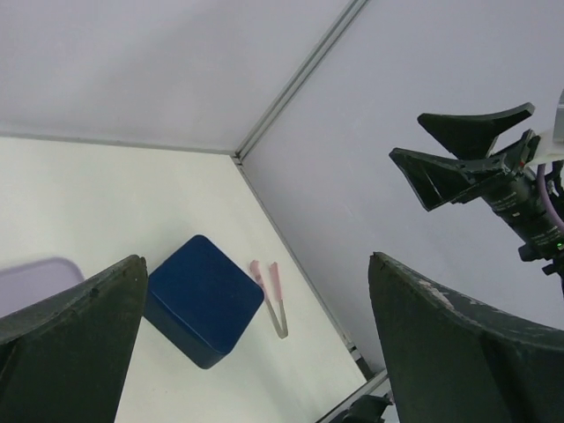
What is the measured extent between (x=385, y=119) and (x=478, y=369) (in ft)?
2.929

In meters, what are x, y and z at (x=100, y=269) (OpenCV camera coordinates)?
(-0.312, 0.099, 0.634)

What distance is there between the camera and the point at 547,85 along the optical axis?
2.358 ft

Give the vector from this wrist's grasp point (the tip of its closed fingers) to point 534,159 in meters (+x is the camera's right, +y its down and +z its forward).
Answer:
(0.266, -0.071, 0.249)

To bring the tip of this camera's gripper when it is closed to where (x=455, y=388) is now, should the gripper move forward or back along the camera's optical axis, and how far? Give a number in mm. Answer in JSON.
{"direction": "back", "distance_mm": 64}

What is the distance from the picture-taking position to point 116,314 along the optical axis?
0.372ft

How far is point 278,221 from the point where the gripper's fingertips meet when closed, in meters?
0.977

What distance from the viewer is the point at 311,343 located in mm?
835

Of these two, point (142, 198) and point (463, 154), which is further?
point (142, 198)

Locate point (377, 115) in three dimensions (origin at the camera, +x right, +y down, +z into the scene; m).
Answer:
(0.226, -0.230, 0.921)

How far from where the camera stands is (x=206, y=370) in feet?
2.098

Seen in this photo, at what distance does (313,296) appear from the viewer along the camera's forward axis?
93.7 centimetres

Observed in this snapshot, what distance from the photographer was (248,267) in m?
0.866

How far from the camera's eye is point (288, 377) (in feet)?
2.421

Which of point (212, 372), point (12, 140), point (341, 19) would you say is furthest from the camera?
point (341, 19)

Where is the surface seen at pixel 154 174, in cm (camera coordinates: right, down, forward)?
(-29.6, -8.5, 86.8)

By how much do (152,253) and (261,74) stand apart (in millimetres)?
532

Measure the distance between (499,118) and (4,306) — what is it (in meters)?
0.684

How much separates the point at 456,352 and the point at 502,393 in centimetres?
1.5

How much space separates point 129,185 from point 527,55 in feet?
2.704

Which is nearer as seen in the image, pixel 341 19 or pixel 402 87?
pixel 402 87

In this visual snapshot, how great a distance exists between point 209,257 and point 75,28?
46.2 cm

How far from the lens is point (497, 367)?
7.0cm

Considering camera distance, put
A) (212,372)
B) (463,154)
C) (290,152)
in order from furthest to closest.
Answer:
(290,152) → (212,372) → (463,154)

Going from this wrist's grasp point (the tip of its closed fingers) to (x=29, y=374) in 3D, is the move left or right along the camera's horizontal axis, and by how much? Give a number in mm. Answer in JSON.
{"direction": "left", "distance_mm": 38}

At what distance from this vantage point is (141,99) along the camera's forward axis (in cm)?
82.3
